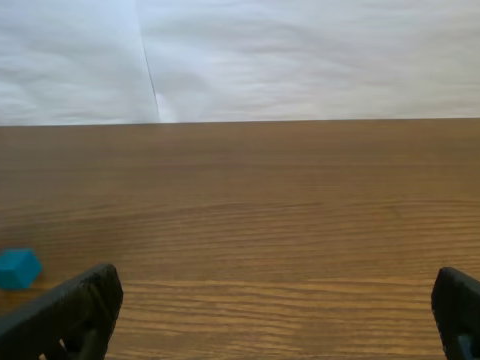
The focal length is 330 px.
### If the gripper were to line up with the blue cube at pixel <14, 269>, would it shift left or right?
Left.

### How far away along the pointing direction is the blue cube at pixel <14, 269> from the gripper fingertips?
5.8 in.

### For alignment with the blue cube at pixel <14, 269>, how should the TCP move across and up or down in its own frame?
9.6 in left / 5.4 in down.

